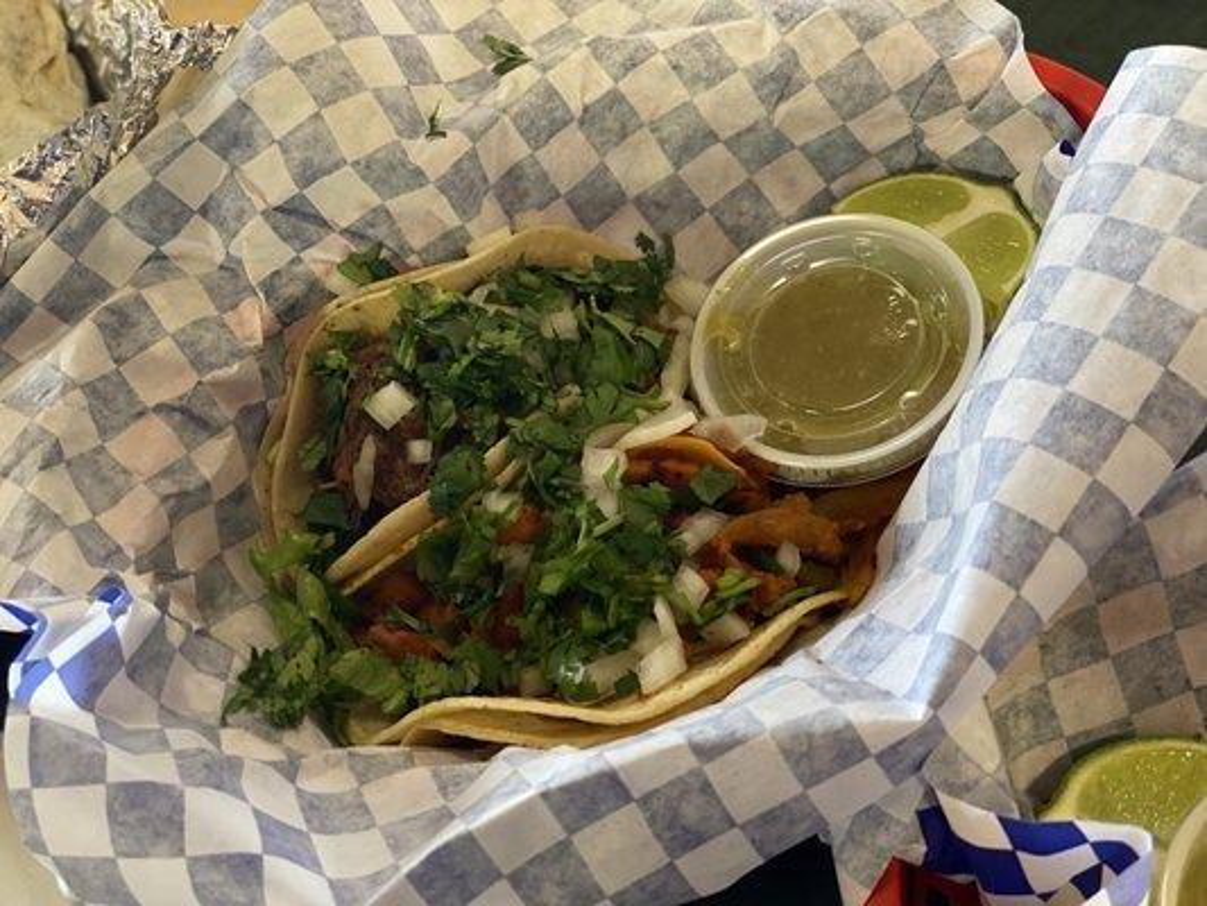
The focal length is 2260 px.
How far does the clear plastic lid @ [841, 345] lie from the point of view of this shot, in m? Just the number.
0.515
Tell me the distance between the camera and the plastic salsa cup @ [795, 266]. (Unit: m) Just the number.
0.529
Tell me the distance from the viewpoint to the lime slice @ [961, 225]. (Unit: m) Just the number.
0.525
How far off is the lime slice @ [961, 225] from the taco @ [567, 590], in m? Just the number.
0.130
Report the point-to-point distance between the diced white onion @ [660, 424] and the plastic salsa cup @ [795, 266]. (Unit: m) Just the number.
0.058
Depth of the diced white onion @ [660, 424] from the viewer, in m? Just the number.
0.499
Quick one: depth of the corn tortilla @ [377, 322], in m? Just the number.
0.517
